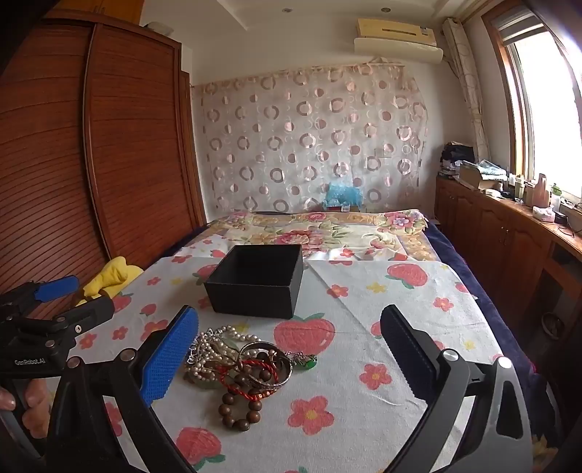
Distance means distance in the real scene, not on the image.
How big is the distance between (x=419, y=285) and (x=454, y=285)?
0.07 m

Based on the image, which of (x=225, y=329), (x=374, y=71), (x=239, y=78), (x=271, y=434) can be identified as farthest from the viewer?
(x=239, y=78)

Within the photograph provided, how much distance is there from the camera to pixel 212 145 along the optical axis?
2125mm

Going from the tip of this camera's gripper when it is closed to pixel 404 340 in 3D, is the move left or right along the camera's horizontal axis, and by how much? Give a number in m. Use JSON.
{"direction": "right", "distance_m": 0.045}

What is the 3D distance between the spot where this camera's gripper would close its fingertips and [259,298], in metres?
0.18

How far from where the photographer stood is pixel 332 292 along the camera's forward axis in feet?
1.16

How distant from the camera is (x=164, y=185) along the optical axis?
1.13 metres

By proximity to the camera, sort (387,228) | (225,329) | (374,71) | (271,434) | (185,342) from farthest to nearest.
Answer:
(374,71), (387,228), (225,329), (271,434), (185,342)

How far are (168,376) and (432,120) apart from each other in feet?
8.09

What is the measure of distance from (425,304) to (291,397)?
23.6cm

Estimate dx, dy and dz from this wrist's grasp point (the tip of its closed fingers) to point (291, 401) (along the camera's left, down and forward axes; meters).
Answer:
(-0.001, 0.123, 0.059)

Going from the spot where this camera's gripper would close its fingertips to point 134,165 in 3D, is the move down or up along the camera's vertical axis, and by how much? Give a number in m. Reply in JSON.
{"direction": "up", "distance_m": 0.439}

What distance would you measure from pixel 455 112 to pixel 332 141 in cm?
139.4

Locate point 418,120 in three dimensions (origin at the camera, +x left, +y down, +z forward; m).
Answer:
(-1.225, -1.195, 1.639)

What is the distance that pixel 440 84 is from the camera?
4.633 ft

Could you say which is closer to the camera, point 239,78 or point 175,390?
point 175,390

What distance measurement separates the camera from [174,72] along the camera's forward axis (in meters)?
0.98

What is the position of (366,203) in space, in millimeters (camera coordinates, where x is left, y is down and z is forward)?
(-755, -407, 2091)

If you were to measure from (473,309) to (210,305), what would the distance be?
429 mm

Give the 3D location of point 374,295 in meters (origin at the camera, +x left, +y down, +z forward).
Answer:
(-0.133, 0.080, 0.330)

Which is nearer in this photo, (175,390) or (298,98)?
(175,390)

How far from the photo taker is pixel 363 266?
0.41 m

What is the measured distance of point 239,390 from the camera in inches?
7.21

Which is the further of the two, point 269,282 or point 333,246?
point 333,246

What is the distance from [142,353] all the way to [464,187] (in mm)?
2003

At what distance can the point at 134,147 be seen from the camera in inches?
33.54

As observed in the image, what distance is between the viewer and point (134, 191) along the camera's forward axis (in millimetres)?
906
